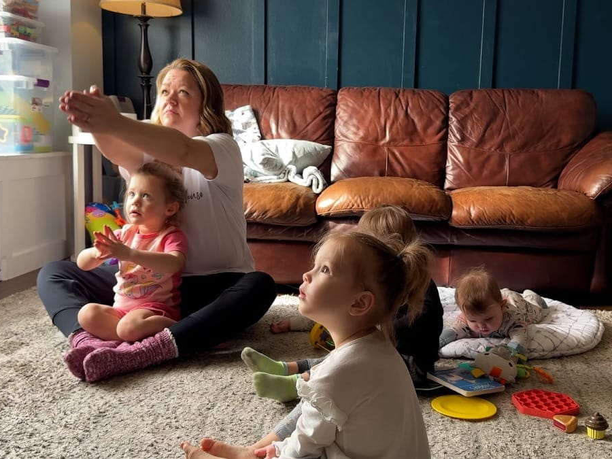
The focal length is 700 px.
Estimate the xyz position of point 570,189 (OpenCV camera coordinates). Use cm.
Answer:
(121, -18, 314)

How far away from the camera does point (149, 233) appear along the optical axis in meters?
2.12

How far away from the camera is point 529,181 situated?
3.47m

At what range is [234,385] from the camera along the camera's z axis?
1.88 metres

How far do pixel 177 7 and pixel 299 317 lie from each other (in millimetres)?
2146

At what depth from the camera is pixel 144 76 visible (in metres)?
3.96

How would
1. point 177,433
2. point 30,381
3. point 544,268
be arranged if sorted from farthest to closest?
point 544,268 → point 30,381 → point 177,433

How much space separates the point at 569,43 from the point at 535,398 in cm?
268

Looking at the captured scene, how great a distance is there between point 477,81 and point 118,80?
2109 mm

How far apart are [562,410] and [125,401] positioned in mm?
1081

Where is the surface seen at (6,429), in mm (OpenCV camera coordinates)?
(-666, 445, 1587)

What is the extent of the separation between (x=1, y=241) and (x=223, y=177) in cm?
154

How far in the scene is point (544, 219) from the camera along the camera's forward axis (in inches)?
111

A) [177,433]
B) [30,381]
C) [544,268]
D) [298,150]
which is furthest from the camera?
[298,150]

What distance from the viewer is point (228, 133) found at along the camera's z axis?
6.85 ft

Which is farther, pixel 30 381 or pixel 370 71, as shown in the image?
pixel 370 71

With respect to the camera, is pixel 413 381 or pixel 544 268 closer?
pixel 413 381

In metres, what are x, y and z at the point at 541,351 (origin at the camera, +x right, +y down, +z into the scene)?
(0.74, 0.38, 2.16)

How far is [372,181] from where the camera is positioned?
304cm

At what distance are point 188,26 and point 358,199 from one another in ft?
6.18

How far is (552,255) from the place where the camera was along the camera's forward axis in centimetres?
290

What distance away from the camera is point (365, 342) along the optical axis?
44.1 inches

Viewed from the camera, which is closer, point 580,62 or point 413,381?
point 413,381
